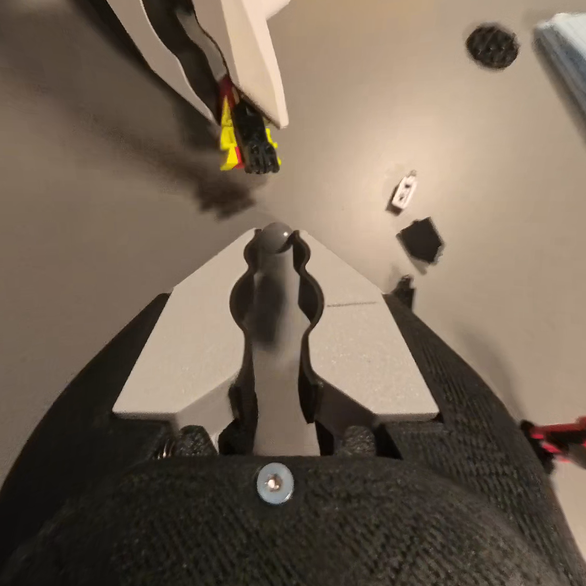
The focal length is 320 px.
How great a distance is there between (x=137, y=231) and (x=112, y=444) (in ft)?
0.394

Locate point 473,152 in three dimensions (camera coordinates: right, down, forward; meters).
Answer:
(0.105, -0.083, 0.184)

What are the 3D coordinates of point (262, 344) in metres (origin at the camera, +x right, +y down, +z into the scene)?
(-0.015, 0.023, 0.155)

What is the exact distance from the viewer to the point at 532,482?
0.194 feet

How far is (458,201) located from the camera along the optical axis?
17.8cm

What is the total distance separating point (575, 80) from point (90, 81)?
0.290 meters

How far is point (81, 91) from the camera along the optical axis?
0.526 feet

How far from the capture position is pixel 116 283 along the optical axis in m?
0.150

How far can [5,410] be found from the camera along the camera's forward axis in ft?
0.452

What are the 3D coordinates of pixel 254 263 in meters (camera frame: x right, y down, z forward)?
(-0.015, -0.013, 0.124)

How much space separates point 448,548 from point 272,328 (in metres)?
0.114

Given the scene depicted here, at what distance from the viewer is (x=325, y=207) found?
0.169 m

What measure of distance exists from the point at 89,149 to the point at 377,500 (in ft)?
0.632

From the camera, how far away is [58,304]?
0.146 m

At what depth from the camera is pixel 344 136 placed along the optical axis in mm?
176

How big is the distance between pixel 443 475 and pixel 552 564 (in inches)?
0.61

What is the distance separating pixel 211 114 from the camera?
0.143 meters
